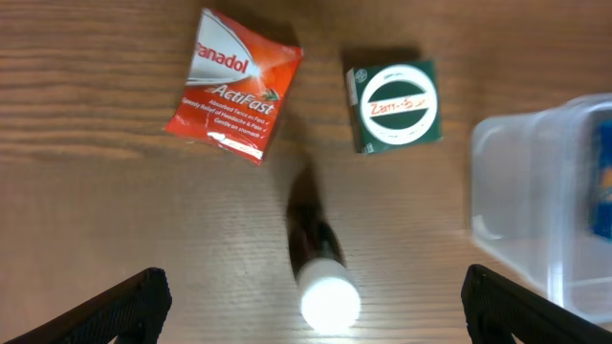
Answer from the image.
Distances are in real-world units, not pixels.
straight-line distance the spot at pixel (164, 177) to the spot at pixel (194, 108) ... 7.3 cm.
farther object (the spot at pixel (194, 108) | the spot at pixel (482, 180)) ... The spot at pixel (482, 180).
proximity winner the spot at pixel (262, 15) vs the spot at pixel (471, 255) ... The spot at pixel (262, 15).
